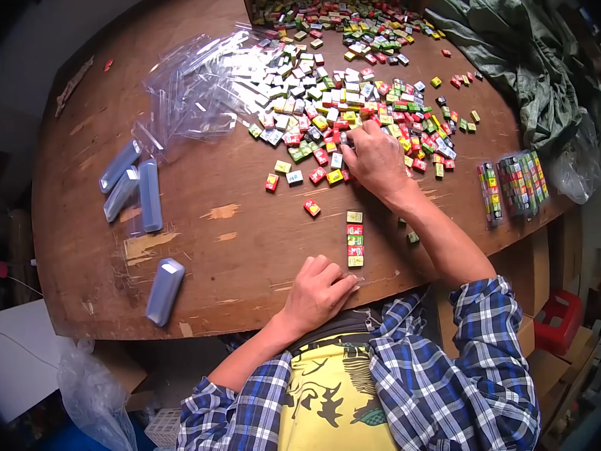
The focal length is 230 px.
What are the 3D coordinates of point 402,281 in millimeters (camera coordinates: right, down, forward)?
(184, 100, 380)

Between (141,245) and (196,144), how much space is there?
230 millimetres

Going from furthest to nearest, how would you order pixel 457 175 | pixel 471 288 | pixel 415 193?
pixel 457 175
pixel 415 193
pixel 471 288

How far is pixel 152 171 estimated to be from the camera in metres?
0.369

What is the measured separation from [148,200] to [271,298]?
0.952ft

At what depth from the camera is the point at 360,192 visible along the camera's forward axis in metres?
0.385

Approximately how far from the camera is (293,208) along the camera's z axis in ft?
1.264

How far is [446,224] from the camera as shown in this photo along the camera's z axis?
27.5 centimetres

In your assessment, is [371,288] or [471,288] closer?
[471,288]

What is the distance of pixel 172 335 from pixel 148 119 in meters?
0.467

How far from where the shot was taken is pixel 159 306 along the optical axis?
0.359 metres

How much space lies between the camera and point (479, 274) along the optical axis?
0.801ft

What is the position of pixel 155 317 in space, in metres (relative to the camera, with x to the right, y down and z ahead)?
(-0.283, 0.177, 0.360)

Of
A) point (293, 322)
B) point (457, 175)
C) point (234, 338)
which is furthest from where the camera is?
point (234, 338)

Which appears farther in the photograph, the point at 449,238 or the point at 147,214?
the point at 147,214

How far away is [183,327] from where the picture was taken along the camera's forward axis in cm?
38.7

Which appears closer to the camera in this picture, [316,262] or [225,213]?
[316,262]

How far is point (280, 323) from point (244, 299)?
3.24 inches

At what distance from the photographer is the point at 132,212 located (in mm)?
390

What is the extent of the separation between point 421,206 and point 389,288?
16.5 cm

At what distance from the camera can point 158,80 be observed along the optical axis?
37.9 centimetres

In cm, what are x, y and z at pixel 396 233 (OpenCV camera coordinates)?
(16.7, 1.4, 38.1)

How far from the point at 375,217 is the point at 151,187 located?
0.412 m
